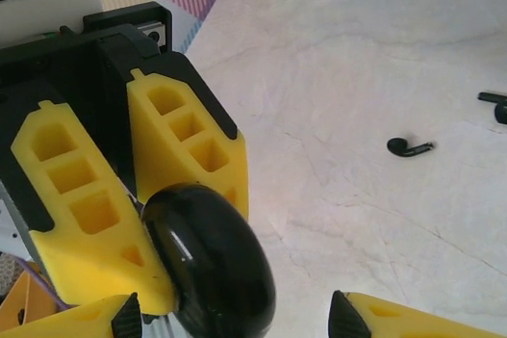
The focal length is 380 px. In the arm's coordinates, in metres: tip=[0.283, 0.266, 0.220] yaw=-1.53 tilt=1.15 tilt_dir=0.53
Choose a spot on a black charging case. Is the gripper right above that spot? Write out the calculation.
Black charging case: pixel (214, 271)
Where the gripper would land: (234, 313)
Offset right in the image ≈ 0.005 m (measured in the arm's xy plane; from this camera angle, the point appears left of the landing spot)
Offset up in the image ≈ 0.008 m
Image right, in the arm's axes = (cos(yaw), sin(yaw)) = (cos(-1.53), sin(-1.53)) = (0.041, -0.999)
Image up, in the arm's axes = (-sin(yaw), cos(yaw)) = (0.999, 0.041)
Move = offset right × image right + offset up × image up = 0.005 × (0.041, -0.999) + 0.008 × (0.999, 0.041) = (0.008, -0.005) m
Goal = tip + move = (0.283, 0.266) + (0.008, -0.005) = (0.291, 0.261) m
Length of the move = √(0.008² + (-0.005)²) = 0.009 m
Lined up (within 0.02 m)? 0.009 < 0.02, so yes
